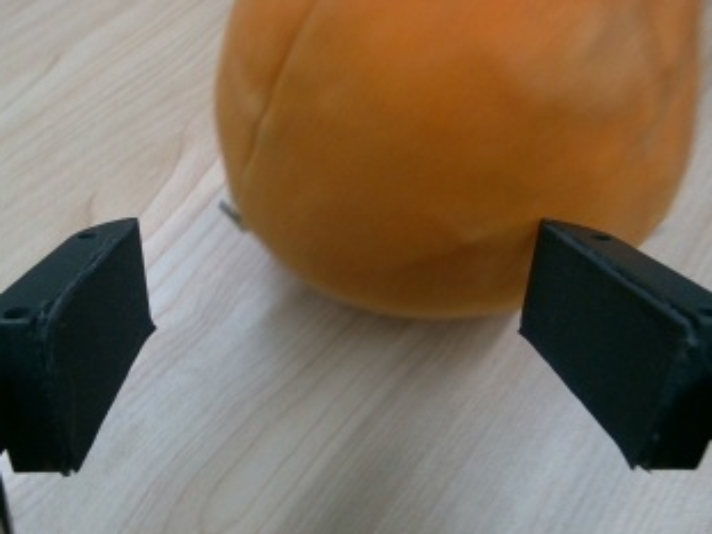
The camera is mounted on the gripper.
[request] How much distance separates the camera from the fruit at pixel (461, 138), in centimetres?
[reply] roughly 10.4 cm
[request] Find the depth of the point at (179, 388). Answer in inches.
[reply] roughly 6.5 in
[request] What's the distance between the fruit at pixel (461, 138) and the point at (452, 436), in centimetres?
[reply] roughly 10.0 cm
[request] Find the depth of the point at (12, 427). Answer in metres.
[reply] roughly 0.065 m
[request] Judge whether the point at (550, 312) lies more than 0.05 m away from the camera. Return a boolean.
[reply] true
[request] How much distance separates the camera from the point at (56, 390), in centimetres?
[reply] roughly 6.5 cm
